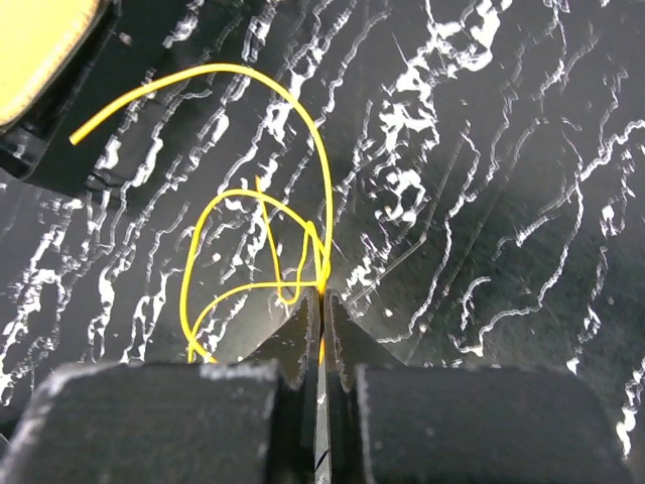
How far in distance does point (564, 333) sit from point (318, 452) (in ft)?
0.746

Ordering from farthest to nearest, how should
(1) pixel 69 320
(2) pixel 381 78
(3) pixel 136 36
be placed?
(1) pixel 69 320 → (3) pixel 136 36 → (2) pixel 381 78

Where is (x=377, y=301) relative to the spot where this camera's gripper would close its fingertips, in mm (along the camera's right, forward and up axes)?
(40, 146, -22)

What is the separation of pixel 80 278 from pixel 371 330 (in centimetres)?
29.1

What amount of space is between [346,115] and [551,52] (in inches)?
6.29

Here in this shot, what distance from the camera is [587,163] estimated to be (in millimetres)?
270

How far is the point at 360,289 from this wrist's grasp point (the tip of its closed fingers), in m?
0.155

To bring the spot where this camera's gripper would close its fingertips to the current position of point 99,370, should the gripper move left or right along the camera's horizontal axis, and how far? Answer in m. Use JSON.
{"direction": "left", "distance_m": 0.018}

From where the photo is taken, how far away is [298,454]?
6.2cm

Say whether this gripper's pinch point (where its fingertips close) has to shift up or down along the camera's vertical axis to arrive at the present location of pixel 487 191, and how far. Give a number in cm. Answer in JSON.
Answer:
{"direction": "up", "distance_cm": 6.0}

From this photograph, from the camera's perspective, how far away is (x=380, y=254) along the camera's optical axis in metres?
0.301

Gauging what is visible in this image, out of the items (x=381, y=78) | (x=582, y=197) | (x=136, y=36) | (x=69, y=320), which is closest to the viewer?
(x=582, y=197)

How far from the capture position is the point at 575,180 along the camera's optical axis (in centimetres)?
27.0

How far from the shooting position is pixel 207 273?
343 mm

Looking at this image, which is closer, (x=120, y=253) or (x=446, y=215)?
(x=446, y=215)

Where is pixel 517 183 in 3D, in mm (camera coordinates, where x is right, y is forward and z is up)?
(137, 281, 45)

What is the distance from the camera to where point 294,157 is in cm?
33.7

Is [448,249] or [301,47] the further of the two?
[301,47]

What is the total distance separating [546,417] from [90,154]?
16.54 inches

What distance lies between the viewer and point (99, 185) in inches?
15.39

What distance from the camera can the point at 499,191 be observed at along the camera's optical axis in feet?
0.932

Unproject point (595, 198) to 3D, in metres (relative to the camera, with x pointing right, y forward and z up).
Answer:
(0.182, 0.265, 0.033)

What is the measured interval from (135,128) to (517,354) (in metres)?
0.397

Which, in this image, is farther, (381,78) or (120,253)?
(120,253)

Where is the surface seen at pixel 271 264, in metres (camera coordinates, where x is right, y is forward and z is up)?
(-0.045, 0.326, -0.015)

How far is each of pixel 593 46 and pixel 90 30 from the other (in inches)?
16.88

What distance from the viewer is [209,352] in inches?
12.91
